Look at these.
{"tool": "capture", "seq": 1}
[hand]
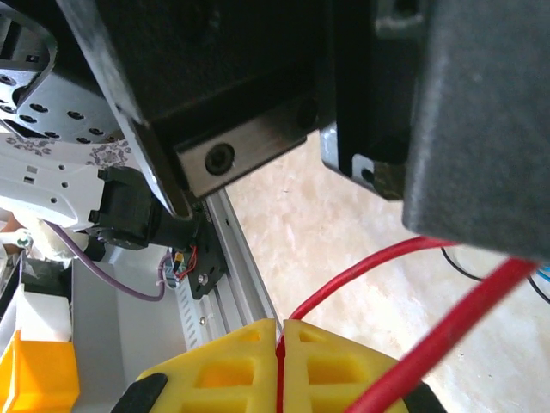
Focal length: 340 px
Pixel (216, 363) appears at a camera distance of seven centimetres.
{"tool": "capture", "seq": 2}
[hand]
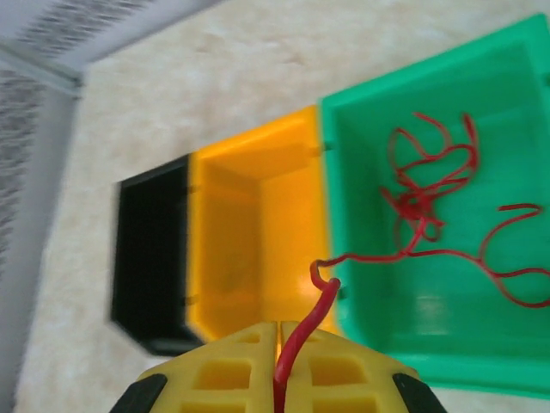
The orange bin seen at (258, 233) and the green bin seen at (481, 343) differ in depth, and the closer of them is the green bin.
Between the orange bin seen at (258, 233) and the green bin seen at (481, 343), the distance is twenty centimetres.
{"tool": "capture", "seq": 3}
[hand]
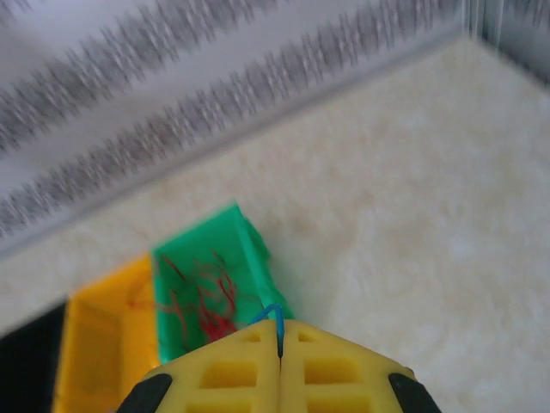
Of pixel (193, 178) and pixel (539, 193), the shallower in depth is pixel (539, 193).
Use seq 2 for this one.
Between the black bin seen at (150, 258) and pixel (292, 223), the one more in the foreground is pixel (292, 223).
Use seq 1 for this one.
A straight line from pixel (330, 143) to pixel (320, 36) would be two centimetres long.
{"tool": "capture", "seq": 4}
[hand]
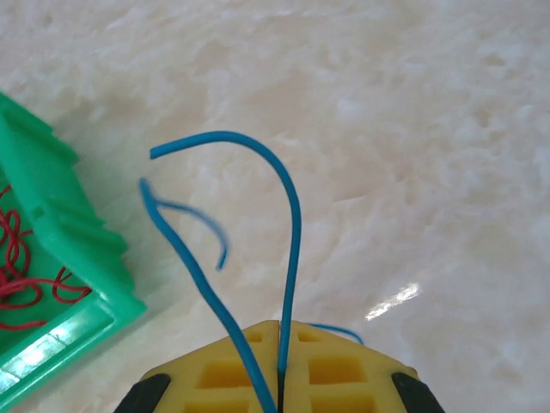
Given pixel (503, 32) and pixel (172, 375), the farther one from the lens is pixel (503, 32).
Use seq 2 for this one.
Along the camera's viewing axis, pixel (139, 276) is thirty-five centimetres out.
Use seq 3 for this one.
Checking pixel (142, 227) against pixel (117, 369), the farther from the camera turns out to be pixel (142, 227).
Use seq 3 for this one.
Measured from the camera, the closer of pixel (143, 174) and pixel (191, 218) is pixel (191, 218).
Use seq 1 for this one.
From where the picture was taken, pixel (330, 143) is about six centimetres away.
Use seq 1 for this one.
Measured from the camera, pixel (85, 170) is thirty-five centimetres away.
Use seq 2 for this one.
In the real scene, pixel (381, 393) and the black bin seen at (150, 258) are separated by thirty-five centimetres, point to point.
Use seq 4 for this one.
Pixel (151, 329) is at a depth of twenty-two centimetres.
